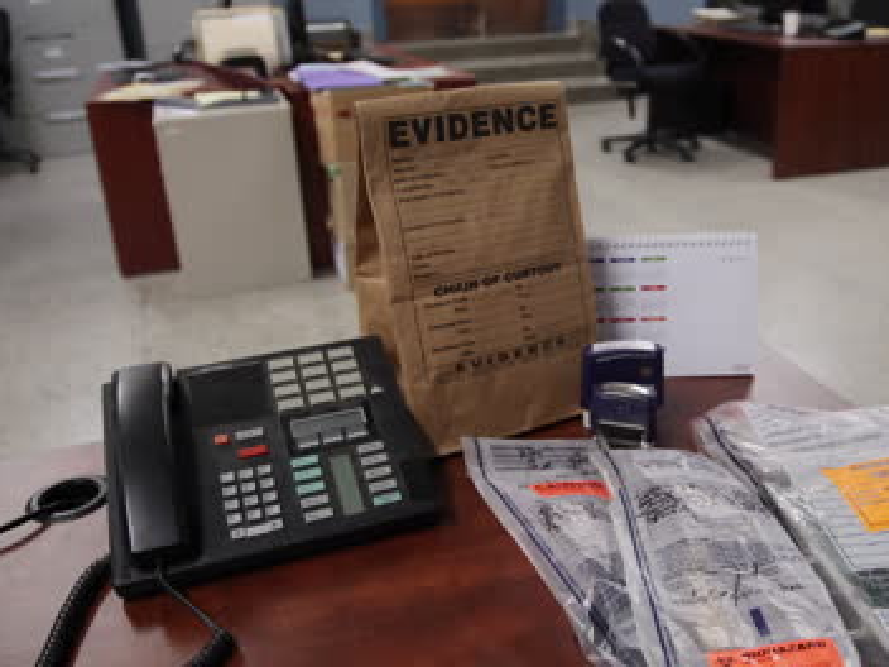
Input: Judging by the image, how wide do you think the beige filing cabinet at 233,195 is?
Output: 0.41 meters.
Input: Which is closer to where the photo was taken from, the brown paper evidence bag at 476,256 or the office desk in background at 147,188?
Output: The brown paper evidence bag.
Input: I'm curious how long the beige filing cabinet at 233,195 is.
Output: 0.58 meters.
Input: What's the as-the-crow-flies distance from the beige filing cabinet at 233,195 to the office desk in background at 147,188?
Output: 0.40 meters.
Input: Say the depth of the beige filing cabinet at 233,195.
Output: 3.77 meters.
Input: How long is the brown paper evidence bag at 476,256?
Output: 0.45 meters.
